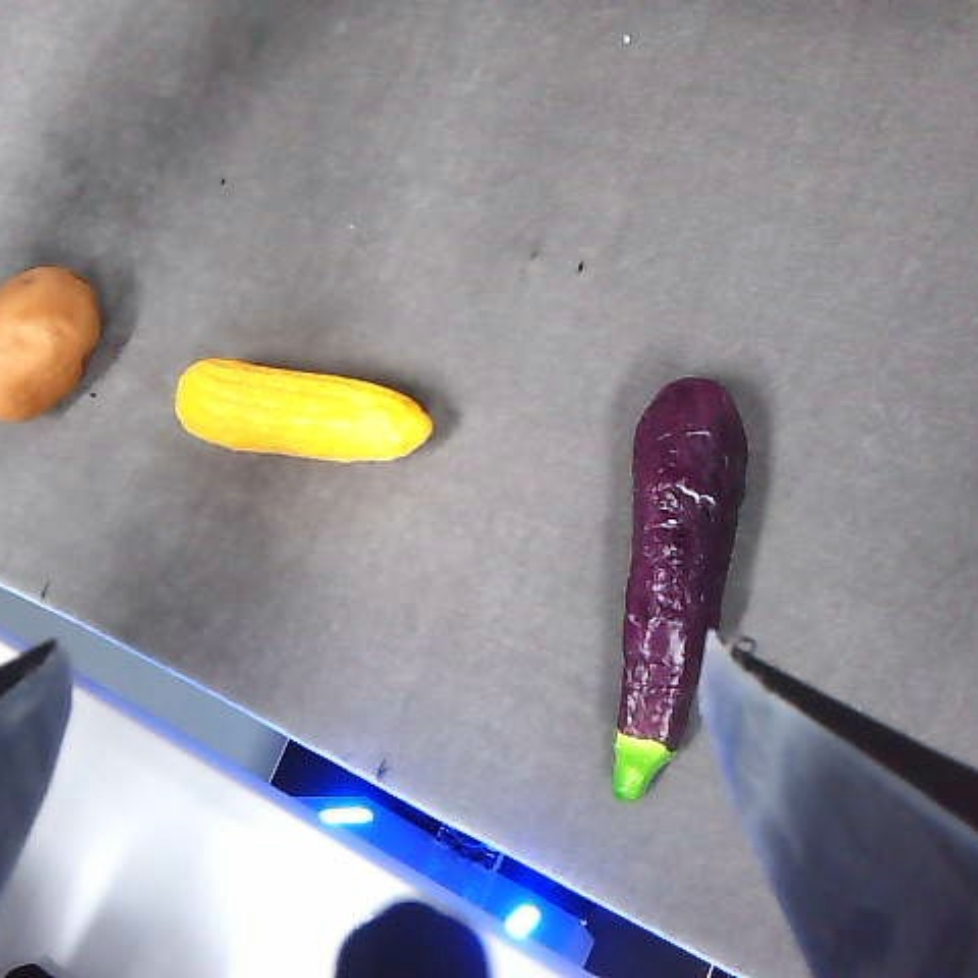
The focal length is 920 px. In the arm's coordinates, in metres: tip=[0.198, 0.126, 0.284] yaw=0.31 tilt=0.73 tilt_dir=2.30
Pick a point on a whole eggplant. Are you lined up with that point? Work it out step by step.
Whole eggplant: at (679, 561)
Where the gripper would land, going straight down: (612, 724)
Gap right in the image ≈ 0.031 m
Gap up in the image ≈ 0.059 m
Image right, in the arm's axes = (cos(yaw), sin(yaw)) = (cos(0.31), sin(0.31)) = (0.952, 0.305)
Image up, in the arm's axes = (-sin(yaw), cos(yaw)) = (-0.305, 0.952)
Move = gap right × image right + gap up × image up = 0.031 × (0.952, 0.305) + 0.059 × (-0.305, 0.952) = (0.012, 0.066) m
New position = tip + move = (0.198, 0.126) + (0.012, 0.066) = (0.210, 0.192) m
Distance to move = √(0.012² + 0.066²) = 0.067 m
Lined up (within 0.02 m)? 0.067 ≥ 0.02, so no
